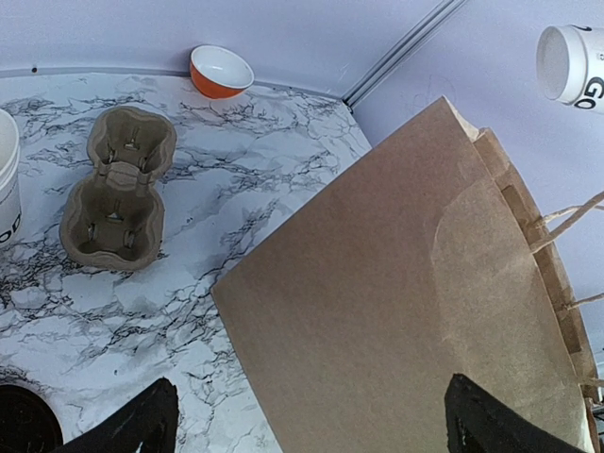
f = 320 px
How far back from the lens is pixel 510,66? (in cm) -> The camera is 54.0cm from pixel 510,66.
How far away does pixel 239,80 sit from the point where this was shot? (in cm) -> Pixel 239,80 sits about 51.3cm away.
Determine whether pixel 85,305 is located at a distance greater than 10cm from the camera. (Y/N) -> Y
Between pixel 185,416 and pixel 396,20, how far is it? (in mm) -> I'd say 826mm.
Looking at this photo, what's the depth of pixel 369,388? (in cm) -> I'd say 20.2cm.
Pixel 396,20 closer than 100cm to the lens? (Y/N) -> Y
